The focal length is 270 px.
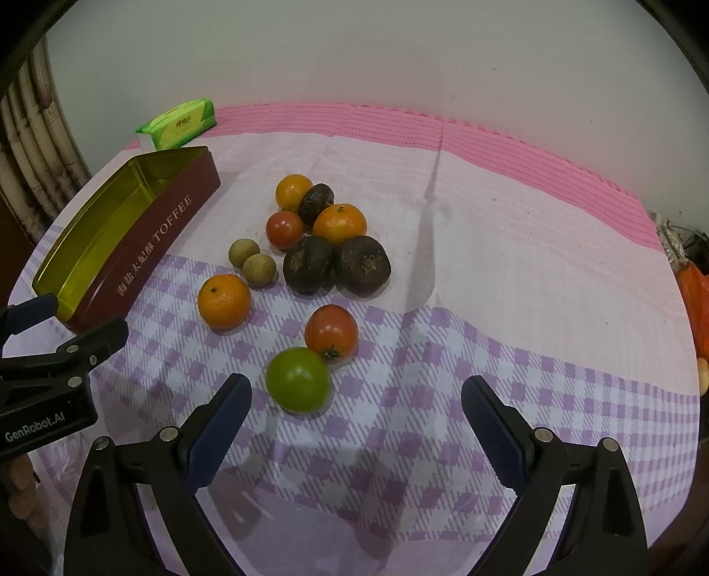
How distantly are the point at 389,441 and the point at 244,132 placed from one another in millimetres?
461

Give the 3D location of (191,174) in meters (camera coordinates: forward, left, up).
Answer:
(0.219, 0.168, 0.128)

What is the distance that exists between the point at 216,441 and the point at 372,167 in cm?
29.7

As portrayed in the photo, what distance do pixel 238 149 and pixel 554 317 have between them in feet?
1.41

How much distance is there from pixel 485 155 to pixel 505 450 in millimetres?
388

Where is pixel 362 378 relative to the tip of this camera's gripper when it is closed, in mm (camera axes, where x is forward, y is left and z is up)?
(35, -3, -12)

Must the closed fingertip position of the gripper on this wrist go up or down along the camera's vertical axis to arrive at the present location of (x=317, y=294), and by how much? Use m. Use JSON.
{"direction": "up", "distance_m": 0.040}

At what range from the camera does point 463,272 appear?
0.20 m

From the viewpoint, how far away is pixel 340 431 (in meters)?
0.15

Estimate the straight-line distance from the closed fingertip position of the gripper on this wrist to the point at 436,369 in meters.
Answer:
0.05

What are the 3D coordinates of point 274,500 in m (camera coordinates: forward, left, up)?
(0.121, 0.047, -0.115)

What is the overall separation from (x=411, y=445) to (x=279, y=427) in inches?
3.04

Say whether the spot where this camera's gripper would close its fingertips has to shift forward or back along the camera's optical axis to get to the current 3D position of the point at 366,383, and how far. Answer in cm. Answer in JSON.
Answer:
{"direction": "forward", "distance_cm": 3.3}

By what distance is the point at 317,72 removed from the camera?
0.36 m

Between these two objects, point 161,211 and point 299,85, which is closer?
point 161,211

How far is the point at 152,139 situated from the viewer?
11.60 inches

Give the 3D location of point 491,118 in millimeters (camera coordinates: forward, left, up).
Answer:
(351, -233, 315)

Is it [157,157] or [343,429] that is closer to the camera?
[343,429]

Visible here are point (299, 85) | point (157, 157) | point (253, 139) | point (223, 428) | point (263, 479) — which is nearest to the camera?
point (223, 428)

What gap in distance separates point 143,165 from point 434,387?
441 mm

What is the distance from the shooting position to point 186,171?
0.693 ft

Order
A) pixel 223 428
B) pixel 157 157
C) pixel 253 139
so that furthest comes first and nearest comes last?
1. pixel 253 139
2. pixel 157 157
3. pixel 223 428

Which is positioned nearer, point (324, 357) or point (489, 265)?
point (324, 357)

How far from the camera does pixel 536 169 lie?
1.041 feet

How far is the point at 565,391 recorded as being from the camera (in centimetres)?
15.4

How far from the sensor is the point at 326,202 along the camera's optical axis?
0.692 feet

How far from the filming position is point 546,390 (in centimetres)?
15.6
